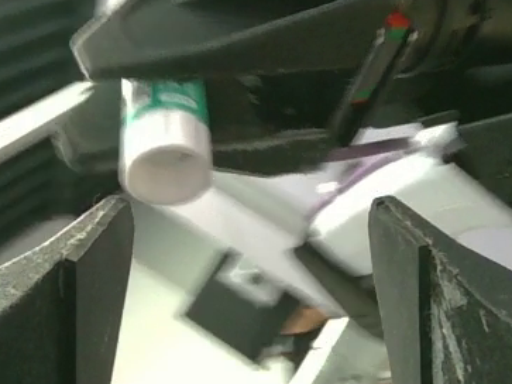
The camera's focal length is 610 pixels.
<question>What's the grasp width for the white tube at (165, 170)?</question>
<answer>0.8 inches wide.</answer>
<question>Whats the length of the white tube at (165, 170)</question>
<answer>It measures roughly 1.1 inches.</answer>
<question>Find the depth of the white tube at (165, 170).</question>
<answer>5.2 inches, roughly.</answer>
